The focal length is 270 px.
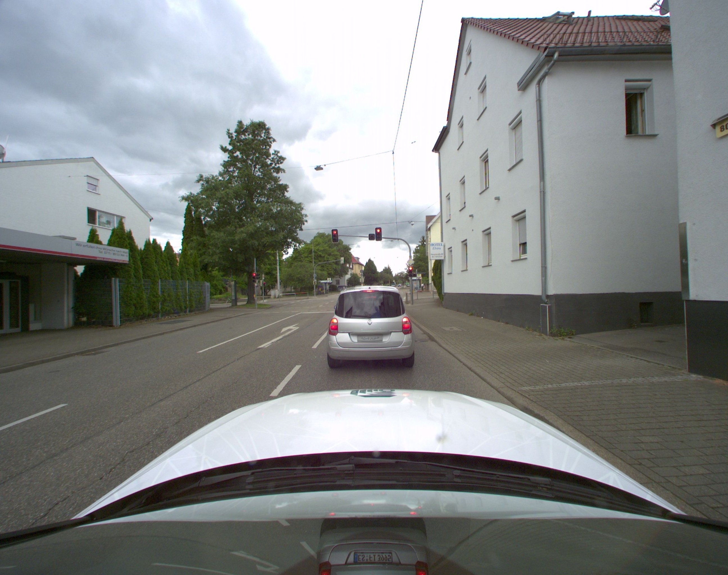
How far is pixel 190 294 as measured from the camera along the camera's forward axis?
17.4 metres

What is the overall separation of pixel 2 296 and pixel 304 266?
1588 inches

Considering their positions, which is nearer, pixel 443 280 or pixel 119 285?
pixel 119 285

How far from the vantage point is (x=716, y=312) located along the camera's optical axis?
12.0 ft

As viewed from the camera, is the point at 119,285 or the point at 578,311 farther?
the point at 119,285

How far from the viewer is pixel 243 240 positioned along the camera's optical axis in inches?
844

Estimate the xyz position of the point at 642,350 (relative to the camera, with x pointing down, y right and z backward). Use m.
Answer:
(1.20, 5.18, -5.16)

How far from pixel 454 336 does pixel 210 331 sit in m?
9.49

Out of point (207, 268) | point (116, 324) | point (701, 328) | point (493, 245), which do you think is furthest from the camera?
point (207, 268)

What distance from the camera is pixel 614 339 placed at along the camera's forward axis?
613cm

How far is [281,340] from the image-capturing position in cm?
799

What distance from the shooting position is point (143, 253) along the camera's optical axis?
14.0 m

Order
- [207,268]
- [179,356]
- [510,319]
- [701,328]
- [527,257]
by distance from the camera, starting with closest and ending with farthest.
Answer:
[701,328] < [179,356] < [527,257] < [510,319] < [207,268]

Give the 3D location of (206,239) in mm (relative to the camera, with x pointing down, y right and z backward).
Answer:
(-3892, -13763, -22992)

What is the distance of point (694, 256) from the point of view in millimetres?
3884

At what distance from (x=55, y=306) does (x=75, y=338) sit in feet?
14.6

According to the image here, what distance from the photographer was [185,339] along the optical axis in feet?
30.8

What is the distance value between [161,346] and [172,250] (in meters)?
10.3

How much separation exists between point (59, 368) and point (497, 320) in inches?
484

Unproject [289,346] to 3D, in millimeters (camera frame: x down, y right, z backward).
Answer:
(1588, -2126, -7266)

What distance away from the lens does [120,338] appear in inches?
377

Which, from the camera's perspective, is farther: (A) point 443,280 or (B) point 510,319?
(A) point 443,280

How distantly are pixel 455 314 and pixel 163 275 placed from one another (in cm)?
1559
